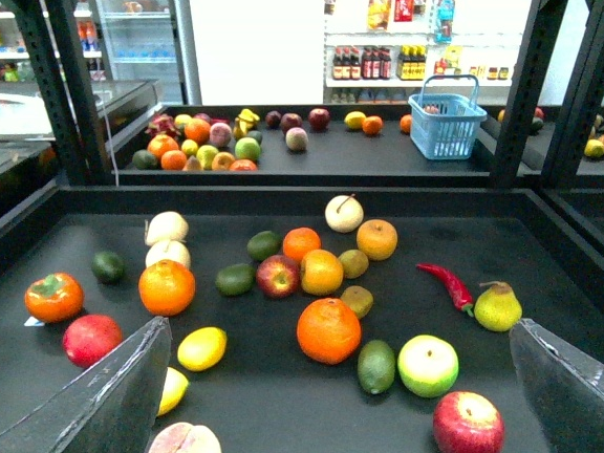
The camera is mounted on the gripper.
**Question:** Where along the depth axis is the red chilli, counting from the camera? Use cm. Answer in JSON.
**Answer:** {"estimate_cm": 78.1}

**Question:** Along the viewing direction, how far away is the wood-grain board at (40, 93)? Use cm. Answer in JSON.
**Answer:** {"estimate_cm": null}

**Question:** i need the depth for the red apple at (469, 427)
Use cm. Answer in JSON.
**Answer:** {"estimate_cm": 47.8}

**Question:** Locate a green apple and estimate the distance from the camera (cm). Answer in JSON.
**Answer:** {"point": [428, 366], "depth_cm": 57.3}

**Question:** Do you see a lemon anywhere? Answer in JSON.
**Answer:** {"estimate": true}

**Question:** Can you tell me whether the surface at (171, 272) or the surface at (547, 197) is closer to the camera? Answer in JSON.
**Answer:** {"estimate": "surface at (171, 272)"}

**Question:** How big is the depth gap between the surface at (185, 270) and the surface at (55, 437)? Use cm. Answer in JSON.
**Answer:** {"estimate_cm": 68.2}

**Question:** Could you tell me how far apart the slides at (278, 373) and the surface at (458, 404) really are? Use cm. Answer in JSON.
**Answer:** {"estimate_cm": null}

